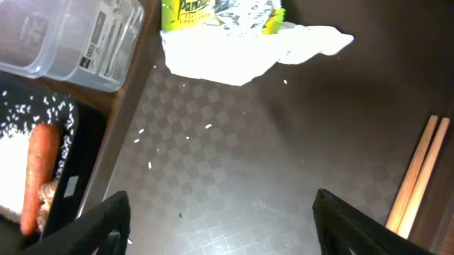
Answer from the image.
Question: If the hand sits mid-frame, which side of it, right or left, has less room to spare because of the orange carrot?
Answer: left

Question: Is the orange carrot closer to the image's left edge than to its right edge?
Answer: yes

